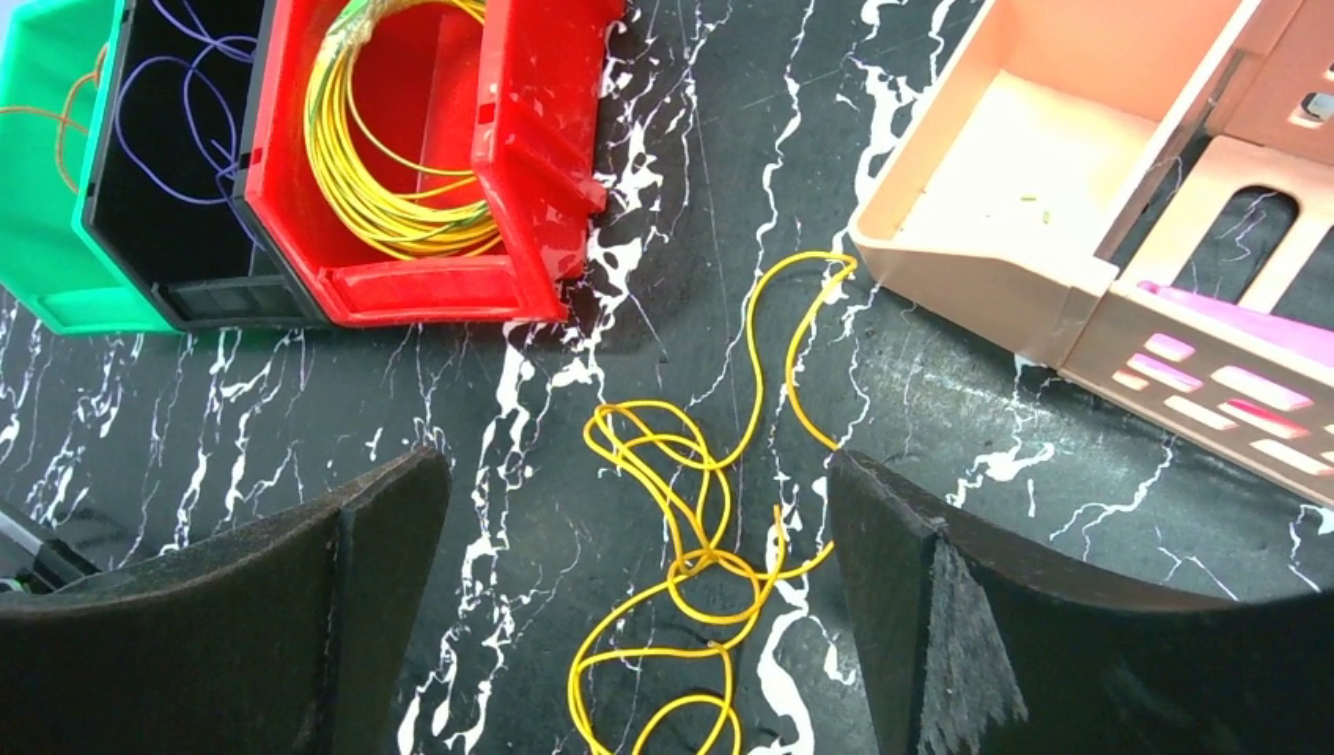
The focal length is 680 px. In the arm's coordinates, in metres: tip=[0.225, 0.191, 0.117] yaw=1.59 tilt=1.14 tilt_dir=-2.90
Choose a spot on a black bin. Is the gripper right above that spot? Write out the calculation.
Black bin: at (202, 258)
Going straight down, the gripper lands at: (774, 489)
Gap right in the image ≈ -0.289 m
Gap up in the image ≈ 0.128 m
Image right, in the arm's axes = (cos(yaw), sin(yaw)) = (cos(1.59), sin(1.59)) = (-0.019, 1.000)
Image up, in the arm's axes = (-sin(yaw), cos(yaw)) = (-1.000, -0.019)
Move = gap right × image right + gap up × image up = -0.289 × (-0.019, 1.000) + 0.128 × (-1.000, -0.019) = (-0.123, -0.291) m
Target = tip + move = (0.225, 0.191) + (-0.123, -0.291) = (0.102, -0.100) m
Length of the move = √((-0.123)² + (-0.291)²) = 0.316 m
Lined up (within 0.02 m)? 0.316 ≥ 0.02, so no
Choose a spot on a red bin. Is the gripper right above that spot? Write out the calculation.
Red bin: at (442, 79)
Going straight down, the gripper lands at: (774, 489)
Gap right in the image ≈ -0.154 m
Gap up in the image ≈ 0.205 m
Image right, in the arm's axes = (cos(yaw), sin(yaw)) = (cos(1.59), sin(1.59)) = (-0.019, 1.000)
Image up, in the arm's axes = (-sin(yaw), cos(yaw)) = (-1.000, -0.019)
Move = gap right × image right + gap up × image up = -0.154 × (-0.019, 1.000) + 0.205 × (-1.000, -0.019) = (-0.202, -0.158) m
Target = tip + move = (0.225, 0.191) + (-0.202, -0.158) = (0.023, 0.033) m
Length of the move = √((-0.202)² + (-0.158)²) = 0.256 m
Lined up (within 0.02 m)? 0.256 ≥ 0.02, so no
